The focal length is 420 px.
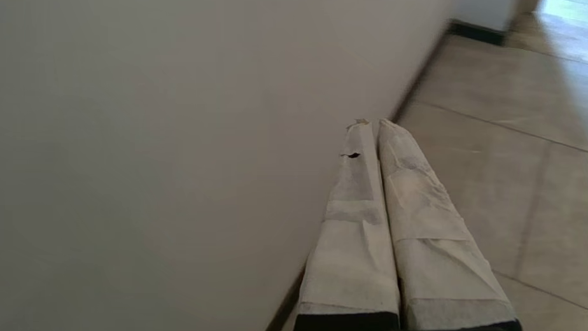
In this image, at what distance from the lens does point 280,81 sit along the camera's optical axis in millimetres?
496

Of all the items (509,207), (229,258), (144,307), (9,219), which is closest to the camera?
(9,219)

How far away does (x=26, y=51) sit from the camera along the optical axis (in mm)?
247

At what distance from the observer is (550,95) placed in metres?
1.079

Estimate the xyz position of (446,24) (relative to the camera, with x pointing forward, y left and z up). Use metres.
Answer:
(1.225, -0.467, 0.433)

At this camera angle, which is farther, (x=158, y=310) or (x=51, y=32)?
(x=158, y=310)

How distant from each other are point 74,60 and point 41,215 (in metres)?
0.113

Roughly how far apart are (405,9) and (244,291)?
2.063 ft

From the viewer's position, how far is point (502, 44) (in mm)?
1243

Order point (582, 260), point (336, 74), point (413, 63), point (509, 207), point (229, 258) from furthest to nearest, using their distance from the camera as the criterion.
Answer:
point (413, 63) → point (509, 207) → point (582, 260) → point (336, 74) → point (229, 258)

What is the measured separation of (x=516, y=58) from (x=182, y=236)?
3.813ft

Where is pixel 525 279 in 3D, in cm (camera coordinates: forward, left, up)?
(76.4, -44.6, -22.0)

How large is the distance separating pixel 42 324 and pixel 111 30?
232 mm

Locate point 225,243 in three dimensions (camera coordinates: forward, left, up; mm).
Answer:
(514, 80, -93)

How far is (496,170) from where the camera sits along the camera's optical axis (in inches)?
36.82

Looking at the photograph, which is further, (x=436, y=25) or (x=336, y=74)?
(x=436, y=25)

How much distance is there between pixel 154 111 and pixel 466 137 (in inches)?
34.17

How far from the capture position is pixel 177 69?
347 millimetres

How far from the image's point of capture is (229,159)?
46.1cm

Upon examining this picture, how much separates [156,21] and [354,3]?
0.375 metres

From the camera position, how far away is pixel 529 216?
0.847 m

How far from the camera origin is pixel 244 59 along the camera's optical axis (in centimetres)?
42.2

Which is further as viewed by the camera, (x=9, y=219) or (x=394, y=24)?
(x=394, y=24)
